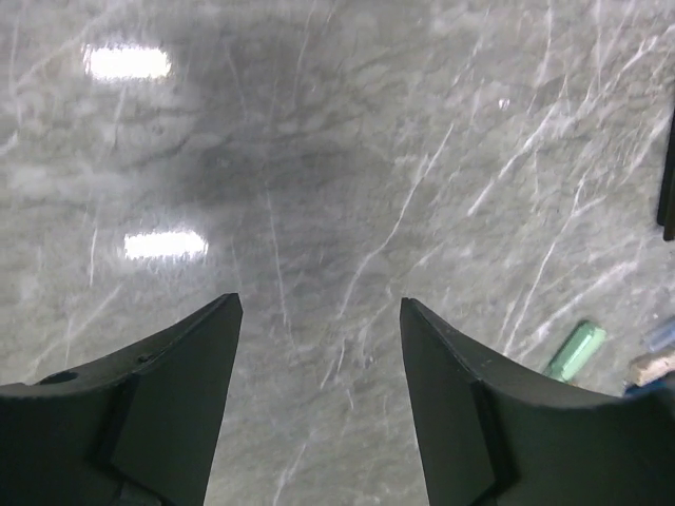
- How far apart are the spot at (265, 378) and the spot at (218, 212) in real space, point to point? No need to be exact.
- Looks like 114 millimetres.
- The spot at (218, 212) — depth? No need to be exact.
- About 215 millimetres.
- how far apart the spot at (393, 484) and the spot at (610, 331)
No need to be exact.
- They're about 223 millimetres apart.
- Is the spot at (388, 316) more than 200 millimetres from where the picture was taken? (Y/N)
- Y.
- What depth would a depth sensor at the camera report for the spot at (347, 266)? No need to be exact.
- It's roughly 249 millimetres from the lens.
